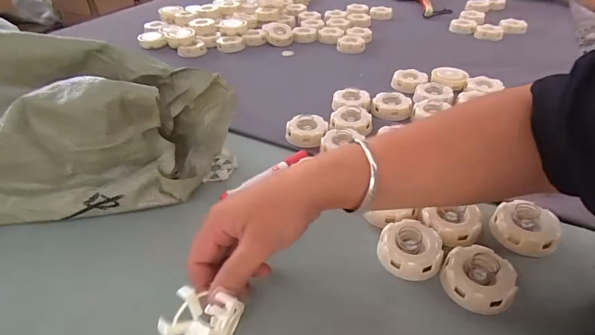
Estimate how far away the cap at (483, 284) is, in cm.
33.7
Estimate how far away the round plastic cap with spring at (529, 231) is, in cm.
38.7
